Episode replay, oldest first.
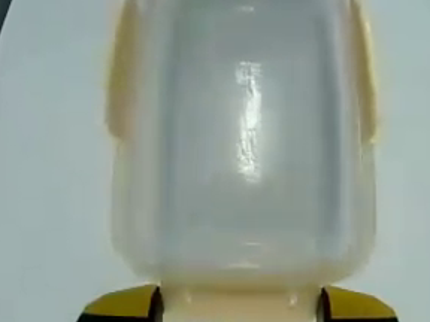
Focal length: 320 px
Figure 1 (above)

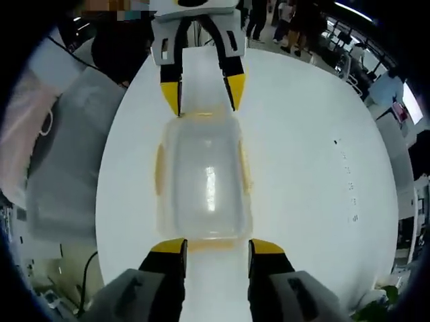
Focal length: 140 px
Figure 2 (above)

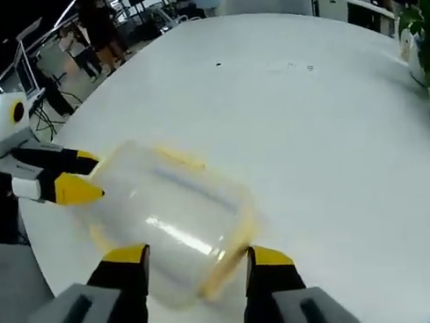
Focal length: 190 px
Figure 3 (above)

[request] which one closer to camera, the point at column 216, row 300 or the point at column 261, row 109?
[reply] the point at column 216, row 300
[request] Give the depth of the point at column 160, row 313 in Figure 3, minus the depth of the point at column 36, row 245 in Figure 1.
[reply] -59mm
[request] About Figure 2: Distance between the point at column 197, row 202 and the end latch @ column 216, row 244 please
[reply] 76mm
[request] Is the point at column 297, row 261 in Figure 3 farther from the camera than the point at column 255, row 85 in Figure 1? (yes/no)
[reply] no
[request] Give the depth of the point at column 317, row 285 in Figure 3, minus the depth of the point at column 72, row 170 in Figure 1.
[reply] -76mm
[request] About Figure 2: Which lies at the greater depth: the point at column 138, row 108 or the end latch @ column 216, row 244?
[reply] the point at column 138, row 108
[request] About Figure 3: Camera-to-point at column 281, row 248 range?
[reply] 164mm
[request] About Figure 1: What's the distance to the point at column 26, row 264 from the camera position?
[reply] 203mm
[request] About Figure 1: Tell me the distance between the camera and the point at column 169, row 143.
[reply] 184mm
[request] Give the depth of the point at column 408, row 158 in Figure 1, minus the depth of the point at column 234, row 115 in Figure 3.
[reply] -104mm
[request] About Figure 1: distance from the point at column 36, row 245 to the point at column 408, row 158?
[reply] 270mm
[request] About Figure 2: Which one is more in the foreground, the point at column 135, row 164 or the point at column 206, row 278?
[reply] the point at column 206, row 278
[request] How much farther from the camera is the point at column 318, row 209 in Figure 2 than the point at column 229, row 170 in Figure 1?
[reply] 30mm
